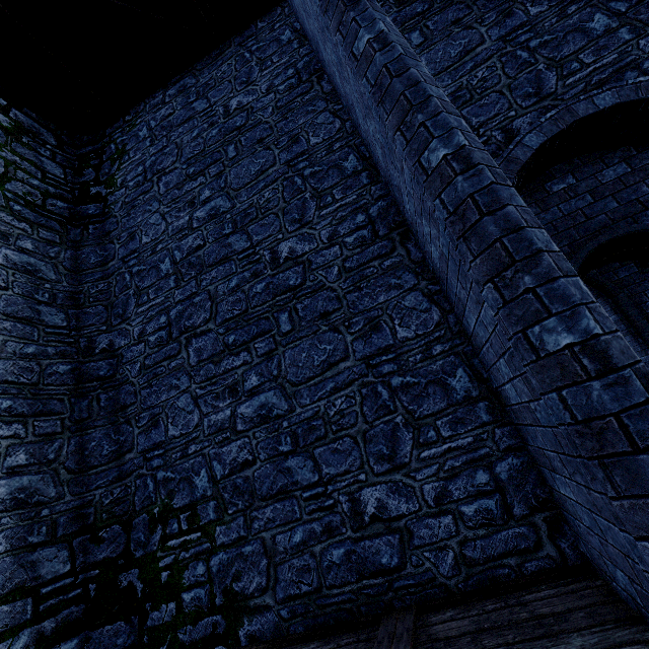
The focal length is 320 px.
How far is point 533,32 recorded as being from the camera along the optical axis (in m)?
4.43

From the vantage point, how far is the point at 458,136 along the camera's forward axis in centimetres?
231

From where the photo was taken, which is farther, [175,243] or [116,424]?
[175,243]

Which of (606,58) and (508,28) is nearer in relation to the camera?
(606,58)

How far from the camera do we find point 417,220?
347 centimetres

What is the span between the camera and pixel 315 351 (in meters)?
4.22

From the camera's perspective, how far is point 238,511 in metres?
3.98

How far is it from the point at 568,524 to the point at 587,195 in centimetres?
397

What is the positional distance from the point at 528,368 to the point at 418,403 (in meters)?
1.73

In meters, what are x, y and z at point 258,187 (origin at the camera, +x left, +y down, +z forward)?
(1.10, -2.27, 5.35)

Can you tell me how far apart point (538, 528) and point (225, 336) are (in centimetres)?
422

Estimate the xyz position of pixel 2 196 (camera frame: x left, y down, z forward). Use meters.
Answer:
(5.40, -2.15, 5.45)

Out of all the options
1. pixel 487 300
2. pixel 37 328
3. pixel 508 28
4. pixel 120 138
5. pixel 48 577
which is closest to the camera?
pixel 487 300

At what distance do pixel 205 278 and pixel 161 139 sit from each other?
363cm

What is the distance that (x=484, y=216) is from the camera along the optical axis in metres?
2.10

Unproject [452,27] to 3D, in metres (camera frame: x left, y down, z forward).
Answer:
(-1.94, -4.49, 4.91)

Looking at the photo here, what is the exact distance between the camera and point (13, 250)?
17.2 ft

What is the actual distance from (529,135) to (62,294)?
24.4ft

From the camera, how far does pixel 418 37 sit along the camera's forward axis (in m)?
5.09

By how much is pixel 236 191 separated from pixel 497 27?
14.8 ft

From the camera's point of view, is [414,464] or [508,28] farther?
[508,28]

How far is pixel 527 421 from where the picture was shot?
8.83 feet

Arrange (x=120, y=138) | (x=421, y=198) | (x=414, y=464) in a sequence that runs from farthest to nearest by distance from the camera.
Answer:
(x=120, y=138)
(x=414, y=464)
(x=421, y=198)
